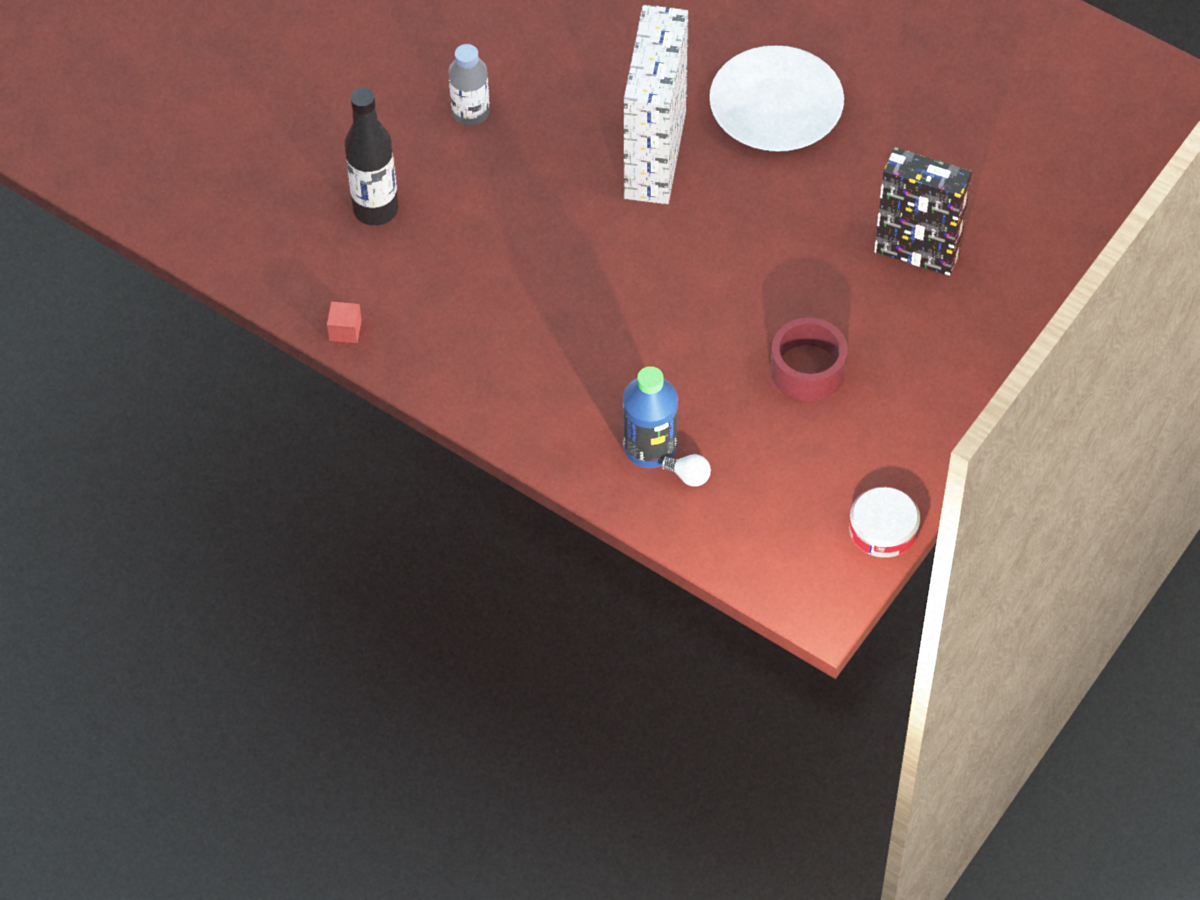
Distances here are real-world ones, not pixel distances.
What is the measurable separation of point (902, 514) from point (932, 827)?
1.632 feet

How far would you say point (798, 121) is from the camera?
418.5 centimetres

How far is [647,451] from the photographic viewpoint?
387.0 cm

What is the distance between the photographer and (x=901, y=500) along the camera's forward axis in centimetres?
383.2

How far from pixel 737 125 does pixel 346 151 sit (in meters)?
0.54

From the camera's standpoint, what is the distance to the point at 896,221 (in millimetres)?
4001

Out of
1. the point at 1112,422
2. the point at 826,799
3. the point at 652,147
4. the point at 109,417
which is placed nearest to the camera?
the point at 1112,422

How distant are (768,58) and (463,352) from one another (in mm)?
613

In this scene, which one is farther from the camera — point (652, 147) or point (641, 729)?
point (641, 729)

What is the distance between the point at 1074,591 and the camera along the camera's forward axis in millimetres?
4119

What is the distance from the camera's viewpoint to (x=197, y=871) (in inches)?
177.15

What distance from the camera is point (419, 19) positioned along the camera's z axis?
14.080 ft

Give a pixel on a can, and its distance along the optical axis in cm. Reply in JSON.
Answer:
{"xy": [884, 522], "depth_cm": 381.5}

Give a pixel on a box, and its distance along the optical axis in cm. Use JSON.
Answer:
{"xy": [655, 104], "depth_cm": 394.6}

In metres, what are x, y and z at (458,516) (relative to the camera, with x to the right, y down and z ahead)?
(-0.217, 0.102, 4.812)

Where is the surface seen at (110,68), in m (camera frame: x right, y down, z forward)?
(-0.664, -0.517, 4.252)

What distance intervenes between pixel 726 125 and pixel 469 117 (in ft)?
1.12

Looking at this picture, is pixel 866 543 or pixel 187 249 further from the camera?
pixel 187 249

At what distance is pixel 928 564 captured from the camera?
4758 mm
